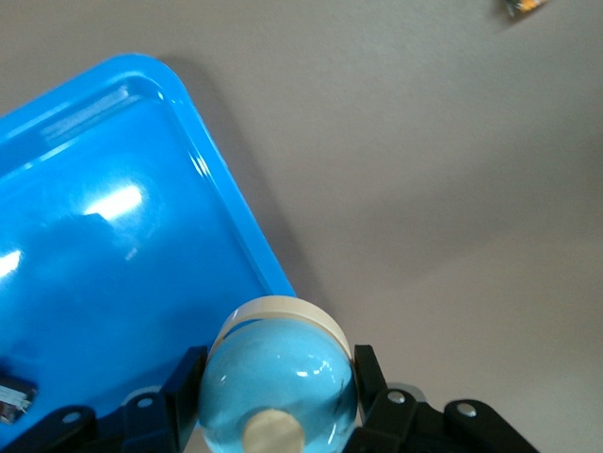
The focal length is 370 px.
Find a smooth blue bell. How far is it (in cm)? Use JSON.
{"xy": [278, 373], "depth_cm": 11.9}
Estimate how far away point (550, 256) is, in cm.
30.3
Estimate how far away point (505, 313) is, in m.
0.313
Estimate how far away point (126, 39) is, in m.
0.261
